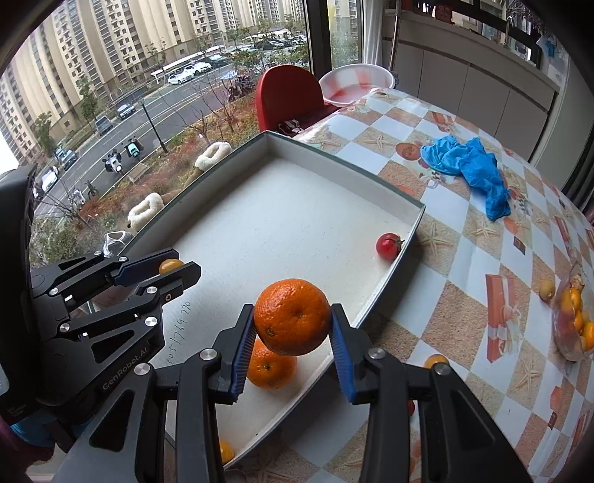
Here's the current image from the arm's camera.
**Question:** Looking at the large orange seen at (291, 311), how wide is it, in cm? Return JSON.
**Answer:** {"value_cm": 3.6}

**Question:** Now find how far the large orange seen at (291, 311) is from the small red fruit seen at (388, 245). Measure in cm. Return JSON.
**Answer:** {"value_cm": 12.2}

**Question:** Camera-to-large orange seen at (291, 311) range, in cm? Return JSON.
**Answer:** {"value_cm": 9.8}

